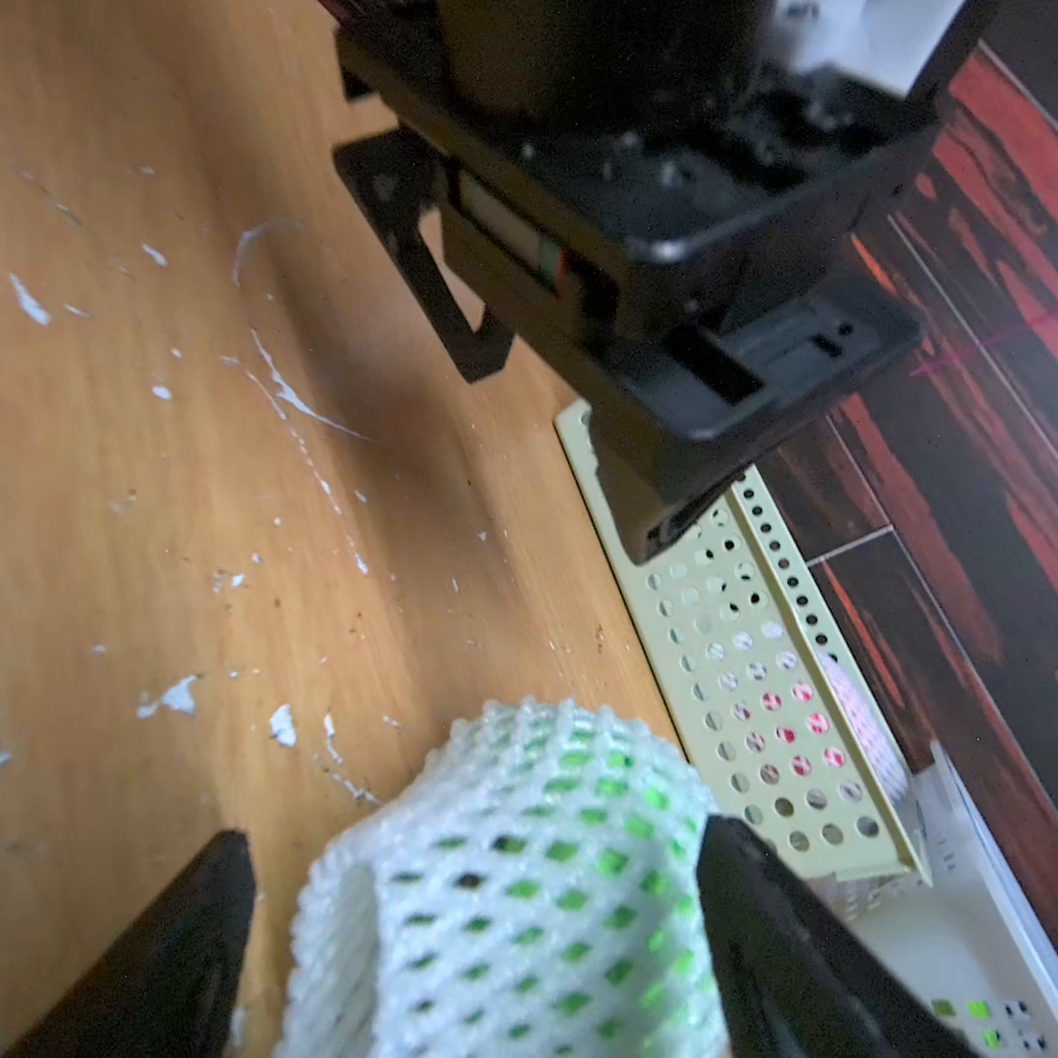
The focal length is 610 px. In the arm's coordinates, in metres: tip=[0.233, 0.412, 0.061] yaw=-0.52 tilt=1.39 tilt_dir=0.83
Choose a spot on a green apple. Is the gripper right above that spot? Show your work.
Green apple: at (565, 903)
Going straight down, the gripper lands at: (417, 872)
Gap right in the picture ≈ 0.019 m
Gap up in the picture ≈ -0.003 m
Picture right, in the arm's axes = (cos(yaw), sin(yaw)) = (cos(-0.52), sin(-0.52)) = (0.868, -0.497)
Picture up, in the arm's axes = (-sin(yaw), cos(yaw)) = (0.497, 0.868)
Move = gap right × picture right + gap up × picture up = 0.019 × (0.868, -0.497) + (-0.003) × (0.497, 0.868) = (0.015, -0.012) m
Target = tip + move = (0.233, 0.412) + (0.015, -0.012) = (0.248, 0.400) m
Length of the move = √(0.015² + (-0.012)²) = 0.019 m
Lined up (within 0.02 m)? 0.019 < 0.02, so yes
